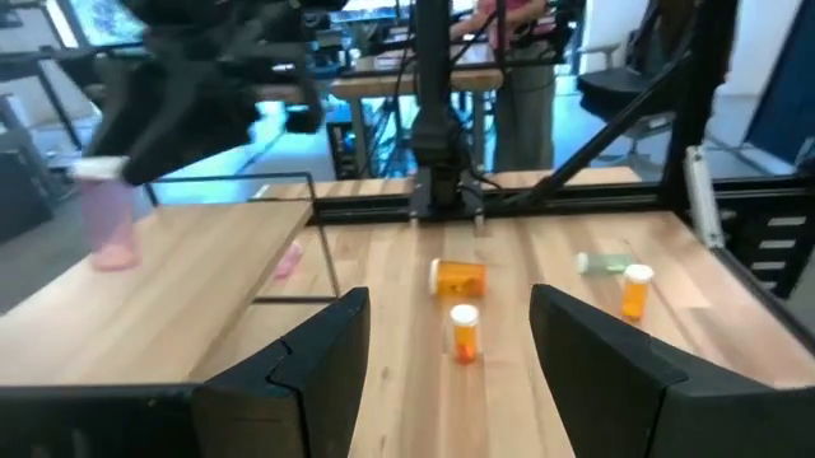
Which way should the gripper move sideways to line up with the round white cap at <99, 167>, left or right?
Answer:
Left
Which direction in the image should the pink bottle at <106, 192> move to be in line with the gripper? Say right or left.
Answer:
Right
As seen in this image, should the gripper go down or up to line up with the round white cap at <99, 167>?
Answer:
Up
